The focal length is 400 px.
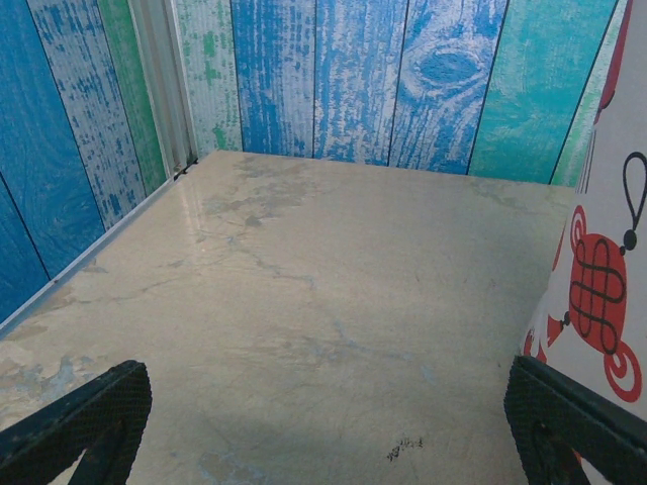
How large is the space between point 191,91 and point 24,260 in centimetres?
27.4

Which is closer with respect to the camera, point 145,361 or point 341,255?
point 145,361

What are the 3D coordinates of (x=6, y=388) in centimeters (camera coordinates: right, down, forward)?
(-18.3, 8.3, 22.4)

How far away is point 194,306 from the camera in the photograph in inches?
11.00

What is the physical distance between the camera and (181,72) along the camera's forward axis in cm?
47.1

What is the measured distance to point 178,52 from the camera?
1.506 feet

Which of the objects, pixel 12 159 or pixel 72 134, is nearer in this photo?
pixel 12 159

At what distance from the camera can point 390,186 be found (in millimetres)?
433

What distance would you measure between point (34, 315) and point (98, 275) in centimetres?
5.0

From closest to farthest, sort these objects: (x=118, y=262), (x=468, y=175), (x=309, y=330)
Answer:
(x=309, y=330), (x=118, y=262), (x=468, y=175)

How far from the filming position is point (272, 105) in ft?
1.576

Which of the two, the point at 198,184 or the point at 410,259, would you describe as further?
the point at 198,184

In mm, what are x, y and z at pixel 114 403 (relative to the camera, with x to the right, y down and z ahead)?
(-45, 34, 84)

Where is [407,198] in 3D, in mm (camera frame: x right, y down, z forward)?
(86, -46, 411)

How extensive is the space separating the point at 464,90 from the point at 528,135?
8.9cm

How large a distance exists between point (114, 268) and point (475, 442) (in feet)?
0.921

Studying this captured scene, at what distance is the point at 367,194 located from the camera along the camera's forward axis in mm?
417

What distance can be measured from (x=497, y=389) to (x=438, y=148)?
31.1cm

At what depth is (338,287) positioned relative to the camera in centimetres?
30.0

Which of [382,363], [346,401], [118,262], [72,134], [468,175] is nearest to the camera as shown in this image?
[346,401]

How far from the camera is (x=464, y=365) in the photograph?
24.4 cm

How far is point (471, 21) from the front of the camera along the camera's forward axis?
393mm

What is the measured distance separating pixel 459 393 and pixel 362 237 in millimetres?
161
